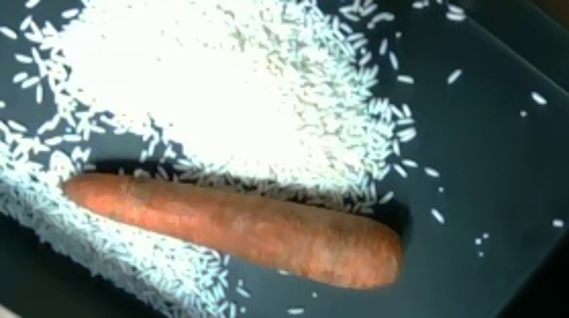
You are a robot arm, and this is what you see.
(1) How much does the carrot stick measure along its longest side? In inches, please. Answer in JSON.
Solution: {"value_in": 5}
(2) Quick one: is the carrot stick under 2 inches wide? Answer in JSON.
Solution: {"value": true}
